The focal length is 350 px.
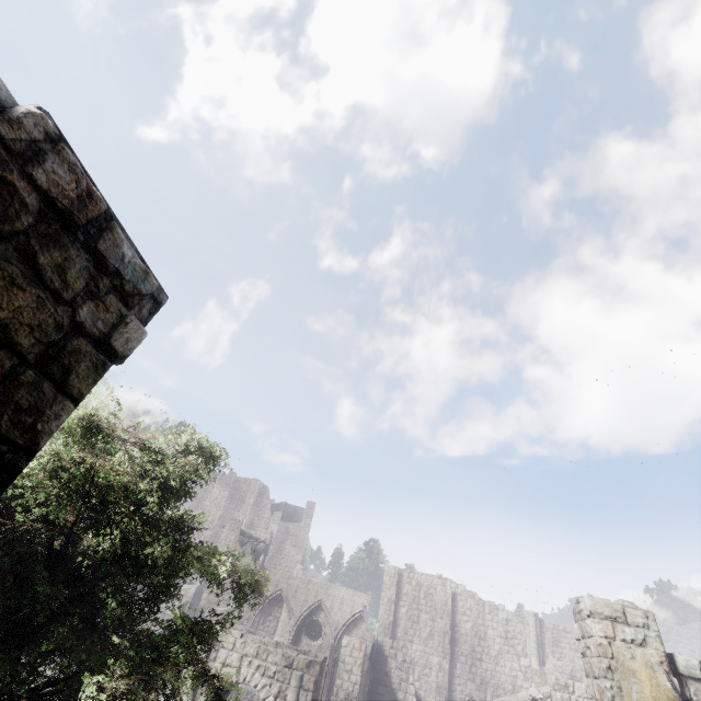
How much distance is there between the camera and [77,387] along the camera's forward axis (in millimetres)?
2070

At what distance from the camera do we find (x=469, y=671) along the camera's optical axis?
2898 centimetres

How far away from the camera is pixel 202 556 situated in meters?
7.05

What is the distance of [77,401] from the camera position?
6.81 ft

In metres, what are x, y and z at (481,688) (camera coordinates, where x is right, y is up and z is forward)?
(10.55, -27.23, 28.25)

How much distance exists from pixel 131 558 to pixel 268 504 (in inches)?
2190

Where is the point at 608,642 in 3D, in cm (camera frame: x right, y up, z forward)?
(583, -659, 792)

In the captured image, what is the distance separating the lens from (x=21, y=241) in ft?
5.72

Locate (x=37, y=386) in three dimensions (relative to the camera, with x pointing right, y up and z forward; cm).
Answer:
(-166, -19, 186)

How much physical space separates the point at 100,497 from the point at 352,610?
3506 centimetres

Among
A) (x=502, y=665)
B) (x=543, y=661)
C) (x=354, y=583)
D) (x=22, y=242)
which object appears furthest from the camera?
(x=354, y=583)

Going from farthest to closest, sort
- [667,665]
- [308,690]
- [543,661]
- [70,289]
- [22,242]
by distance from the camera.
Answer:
[543,661]
[308,690]
[667,665]
[70,289]
[22,242]

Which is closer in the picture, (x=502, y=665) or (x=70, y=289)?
(x=70, y=289)

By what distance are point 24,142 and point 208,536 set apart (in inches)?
2443

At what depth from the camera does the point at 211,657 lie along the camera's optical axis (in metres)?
16.2

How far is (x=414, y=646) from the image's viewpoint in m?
30.6

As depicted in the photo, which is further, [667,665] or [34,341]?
[667,665]

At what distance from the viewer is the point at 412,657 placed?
30203mm

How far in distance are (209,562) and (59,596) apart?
246 centimetres

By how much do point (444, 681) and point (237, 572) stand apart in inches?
1273

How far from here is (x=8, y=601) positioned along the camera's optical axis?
5730 millimetres

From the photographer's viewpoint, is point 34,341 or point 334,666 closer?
point 34,341

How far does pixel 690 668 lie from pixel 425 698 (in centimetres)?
2990
